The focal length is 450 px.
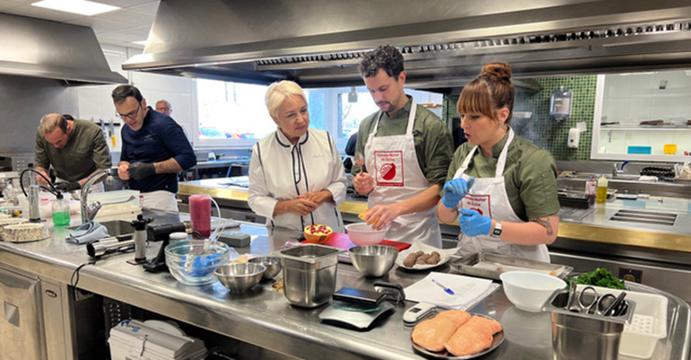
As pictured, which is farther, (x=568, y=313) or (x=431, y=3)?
(x=431, y=3)

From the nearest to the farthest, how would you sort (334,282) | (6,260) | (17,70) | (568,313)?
(568,313) < (334,282) < (6,260) < (17,70)

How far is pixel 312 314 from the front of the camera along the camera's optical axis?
56.7 inches

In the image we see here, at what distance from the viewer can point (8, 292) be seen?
246 cm

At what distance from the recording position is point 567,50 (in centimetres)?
334

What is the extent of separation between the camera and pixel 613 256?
2.65 metres

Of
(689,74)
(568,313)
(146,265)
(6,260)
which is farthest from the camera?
(689,74)

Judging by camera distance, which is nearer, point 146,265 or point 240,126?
point 146,265

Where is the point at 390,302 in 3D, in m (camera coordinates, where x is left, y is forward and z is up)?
(-0.15, 1.49, -0.40)

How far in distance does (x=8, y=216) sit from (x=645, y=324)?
3.30m

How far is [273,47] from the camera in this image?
287cm

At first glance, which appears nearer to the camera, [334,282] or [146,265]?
[334,282]

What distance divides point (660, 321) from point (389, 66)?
5.17 ft

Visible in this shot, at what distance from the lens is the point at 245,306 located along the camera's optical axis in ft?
4.98

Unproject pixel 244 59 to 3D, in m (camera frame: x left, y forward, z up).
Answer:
(0.67, 3.01, 0.80)

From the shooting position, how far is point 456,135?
226 inches

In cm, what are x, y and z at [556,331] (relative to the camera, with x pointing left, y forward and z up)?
(-50, 107, -36)

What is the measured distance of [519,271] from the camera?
5.44 feet

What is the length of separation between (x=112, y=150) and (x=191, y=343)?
22.1 ft

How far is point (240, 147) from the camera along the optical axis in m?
9.65

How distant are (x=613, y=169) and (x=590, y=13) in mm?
4487

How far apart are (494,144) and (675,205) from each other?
2685mm

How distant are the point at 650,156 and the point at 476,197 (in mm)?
5662
